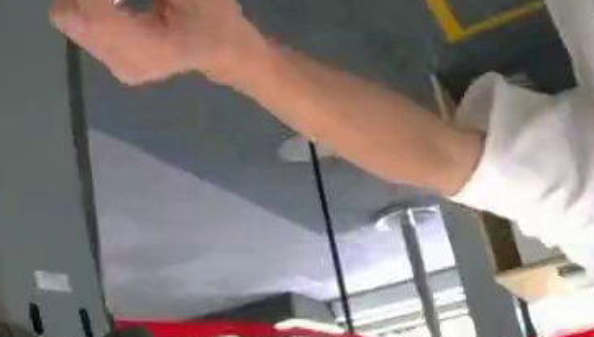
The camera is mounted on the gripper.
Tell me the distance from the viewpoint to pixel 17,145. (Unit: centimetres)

~109.0 cm

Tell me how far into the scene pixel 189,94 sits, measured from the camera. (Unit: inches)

~94.8 in

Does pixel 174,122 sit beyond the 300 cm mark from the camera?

no

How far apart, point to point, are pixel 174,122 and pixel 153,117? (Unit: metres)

~0.088 m

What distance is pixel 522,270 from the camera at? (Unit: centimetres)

~232.0 cm

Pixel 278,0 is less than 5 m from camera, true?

yes

